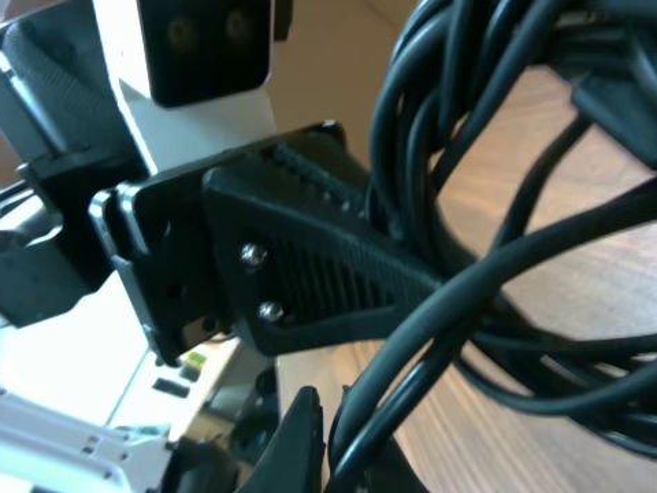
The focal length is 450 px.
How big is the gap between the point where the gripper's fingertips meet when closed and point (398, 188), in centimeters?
5.2

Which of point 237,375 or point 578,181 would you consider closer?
point 578,181

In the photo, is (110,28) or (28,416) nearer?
(110,28)

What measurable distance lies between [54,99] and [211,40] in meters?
0.096

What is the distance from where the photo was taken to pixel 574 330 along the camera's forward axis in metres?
0.285

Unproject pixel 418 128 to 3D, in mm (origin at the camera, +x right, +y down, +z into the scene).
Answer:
(19, -26, 95)

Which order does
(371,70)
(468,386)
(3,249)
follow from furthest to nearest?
(371,70)
(468,386)
(3,249)

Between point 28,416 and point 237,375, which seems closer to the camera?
point 28,416

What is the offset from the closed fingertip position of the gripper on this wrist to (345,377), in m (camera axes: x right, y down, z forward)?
(0.020, 0.130, 0.464)

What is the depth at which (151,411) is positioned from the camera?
2.502 meters

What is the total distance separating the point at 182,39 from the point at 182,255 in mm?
61

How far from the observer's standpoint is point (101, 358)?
2.378 meters

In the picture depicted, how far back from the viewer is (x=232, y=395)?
2.274 metres

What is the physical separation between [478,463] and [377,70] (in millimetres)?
748

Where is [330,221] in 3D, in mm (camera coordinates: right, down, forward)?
(1, -6, 112)

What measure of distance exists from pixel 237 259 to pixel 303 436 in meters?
0.071

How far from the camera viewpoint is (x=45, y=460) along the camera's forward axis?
349 mm

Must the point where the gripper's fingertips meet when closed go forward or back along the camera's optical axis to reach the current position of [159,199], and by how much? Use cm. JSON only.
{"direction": "forward", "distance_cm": 3.1}

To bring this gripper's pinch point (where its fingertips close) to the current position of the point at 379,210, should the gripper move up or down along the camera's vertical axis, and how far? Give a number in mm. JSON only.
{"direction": "up", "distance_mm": 44}

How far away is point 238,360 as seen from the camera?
2.230m

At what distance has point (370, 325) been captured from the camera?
0.379 ft

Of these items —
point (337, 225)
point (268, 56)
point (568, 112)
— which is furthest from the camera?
point (568, 112)

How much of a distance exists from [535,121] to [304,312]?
417 millimetres

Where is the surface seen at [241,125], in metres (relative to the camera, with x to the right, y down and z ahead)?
(-0.028, -0.040, 0.146)

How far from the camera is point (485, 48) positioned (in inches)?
3.27

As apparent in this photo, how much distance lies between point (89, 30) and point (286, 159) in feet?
0.350

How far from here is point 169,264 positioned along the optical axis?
0.439 feet
